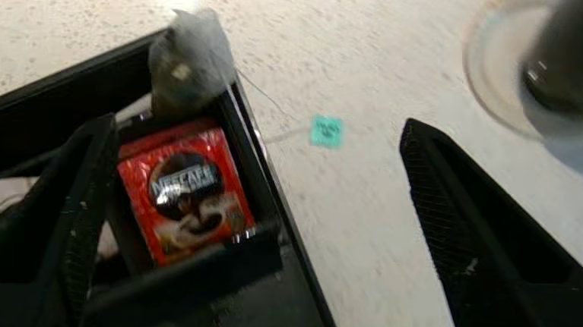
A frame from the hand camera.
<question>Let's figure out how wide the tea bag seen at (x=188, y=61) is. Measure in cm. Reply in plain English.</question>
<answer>The tea bag seen at (x=188, y=61) has a width of 4.2cm.</answer>
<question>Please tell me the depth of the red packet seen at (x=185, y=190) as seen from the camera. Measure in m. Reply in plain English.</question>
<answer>Seen from the camera, the red packet seen at (x=185, y=190) lies at a depth of 0.292m.</answer>
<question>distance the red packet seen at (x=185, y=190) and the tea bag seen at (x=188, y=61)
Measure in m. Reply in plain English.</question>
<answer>The red packet seen at (x=185, y=190) and the tea bag seen at (x=188, y=61) are 0.083m apart.</answer>
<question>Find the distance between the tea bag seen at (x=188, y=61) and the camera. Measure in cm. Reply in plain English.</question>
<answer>The tea bag seen at (x=188, y=61) appears at a camera distance of 24.2cm.</answer>
